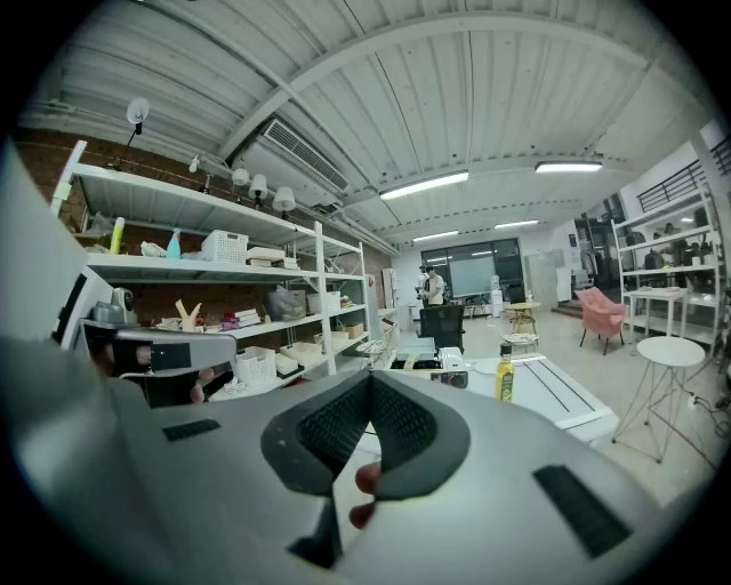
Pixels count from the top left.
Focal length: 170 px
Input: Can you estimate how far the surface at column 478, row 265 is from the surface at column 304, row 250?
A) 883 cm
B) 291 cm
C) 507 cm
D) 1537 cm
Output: C
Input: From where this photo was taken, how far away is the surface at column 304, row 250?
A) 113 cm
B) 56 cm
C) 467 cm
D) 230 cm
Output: D
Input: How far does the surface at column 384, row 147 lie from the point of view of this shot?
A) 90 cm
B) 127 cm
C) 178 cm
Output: C
